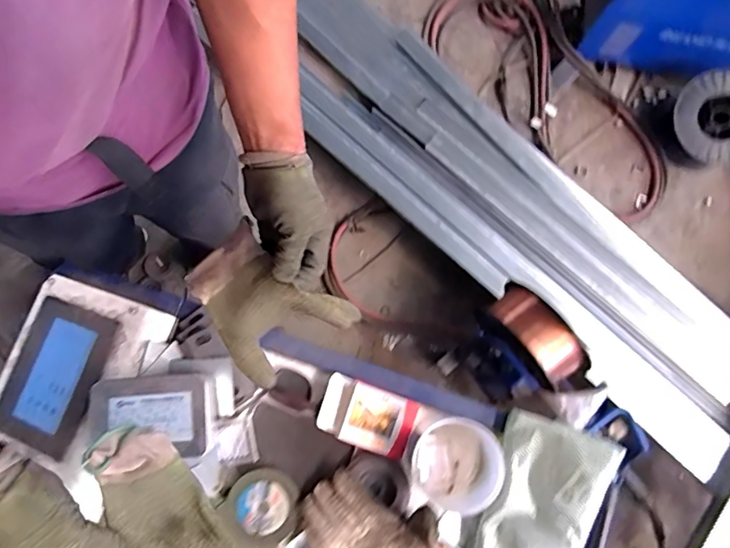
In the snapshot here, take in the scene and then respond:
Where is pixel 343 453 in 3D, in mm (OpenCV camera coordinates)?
(-32, 260, 724)

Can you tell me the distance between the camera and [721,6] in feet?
4.574

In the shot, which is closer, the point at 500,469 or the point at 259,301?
the point at 259,301

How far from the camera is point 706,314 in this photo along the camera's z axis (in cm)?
144.5

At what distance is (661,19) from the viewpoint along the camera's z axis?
1502 millimetres

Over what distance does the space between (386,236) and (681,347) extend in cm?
83.1

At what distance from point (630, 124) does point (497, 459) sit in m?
1.372

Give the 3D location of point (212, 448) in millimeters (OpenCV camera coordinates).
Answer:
(-218, 249, 697)

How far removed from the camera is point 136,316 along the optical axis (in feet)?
2.351

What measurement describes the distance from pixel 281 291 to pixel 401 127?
42.38 inches

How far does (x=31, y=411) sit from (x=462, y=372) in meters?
0.998

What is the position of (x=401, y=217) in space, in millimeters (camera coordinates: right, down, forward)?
(101, -160, 1423)

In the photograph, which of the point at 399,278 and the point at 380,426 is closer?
the point at 380,426

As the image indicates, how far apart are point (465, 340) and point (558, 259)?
0.349 metres

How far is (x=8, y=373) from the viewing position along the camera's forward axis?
0.748 meters

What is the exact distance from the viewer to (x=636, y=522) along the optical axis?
52.35 inches

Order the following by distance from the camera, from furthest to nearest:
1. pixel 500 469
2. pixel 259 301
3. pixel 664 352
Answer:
pixel 664 352 > pixel 500 469 > pixel 259 301

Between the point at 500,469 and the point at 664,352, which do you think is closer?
the point at 500,469

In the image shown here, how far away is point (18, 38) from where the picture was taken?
0.245 meters

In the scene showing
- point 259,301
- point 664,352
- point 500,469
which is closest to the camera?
point 259,301

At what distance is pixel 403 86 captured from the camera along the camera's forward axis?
1556 mm

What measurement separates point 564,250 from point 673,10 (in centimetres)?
73.3

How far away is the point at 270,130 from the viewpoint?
491 millimetres
